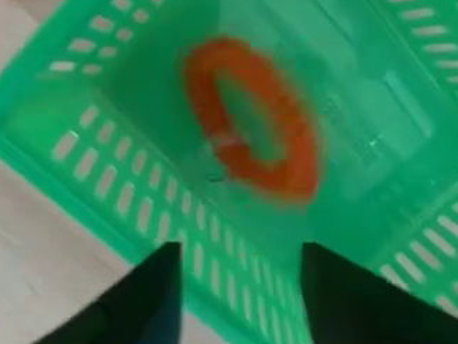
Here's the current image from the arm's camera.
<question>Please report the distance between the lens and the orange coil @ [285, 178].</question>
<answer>0.167 m</answer>
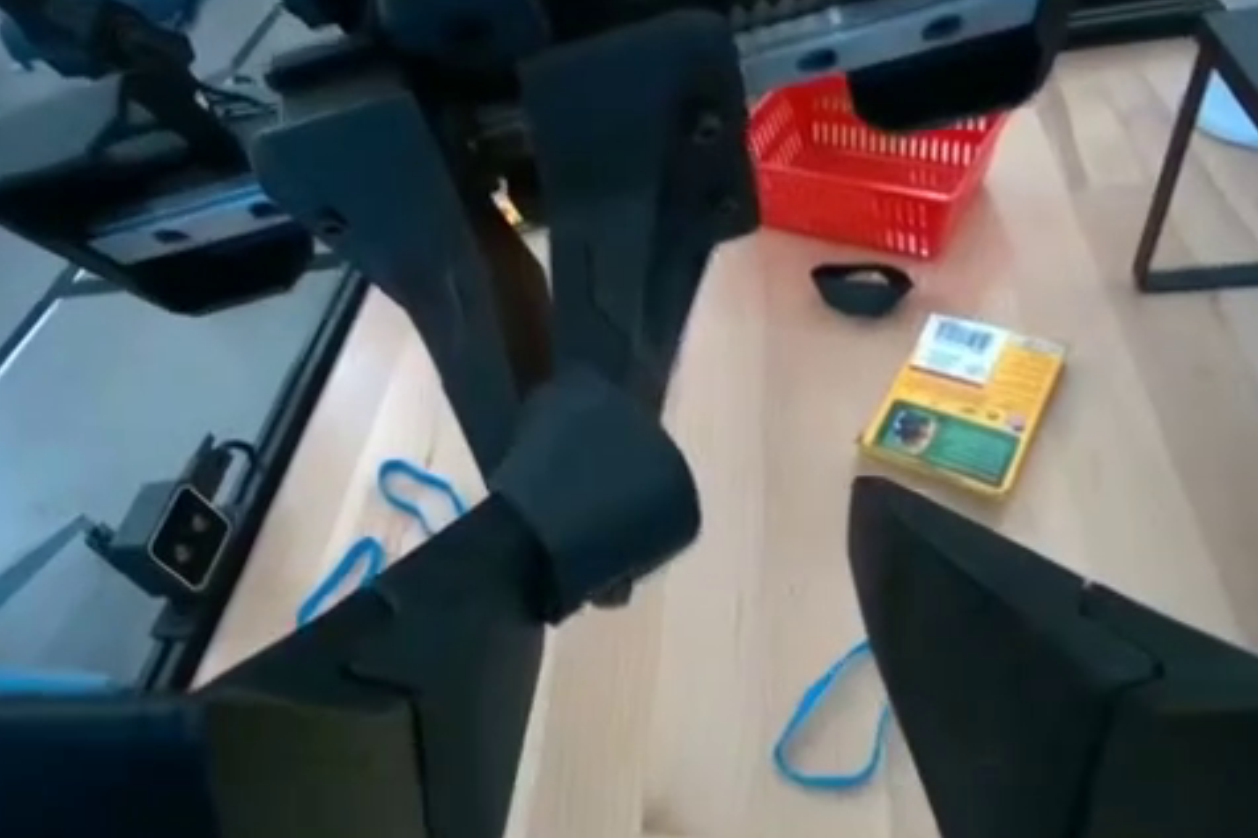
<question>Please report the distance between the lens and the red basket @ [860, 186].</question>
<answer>0.496 m</answer>
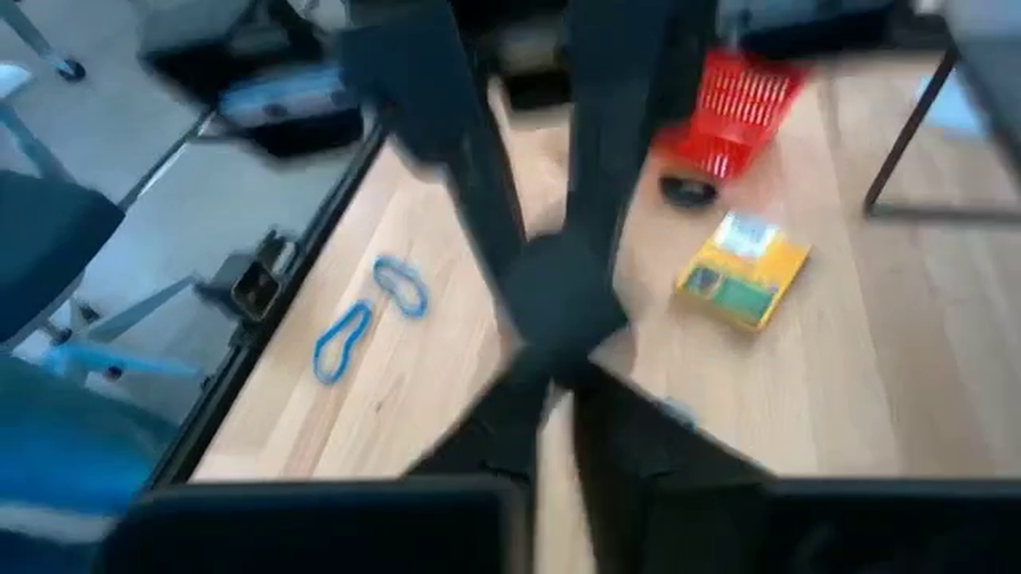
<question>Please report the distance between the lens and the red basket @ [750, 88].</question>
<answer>0.510 m</answer>
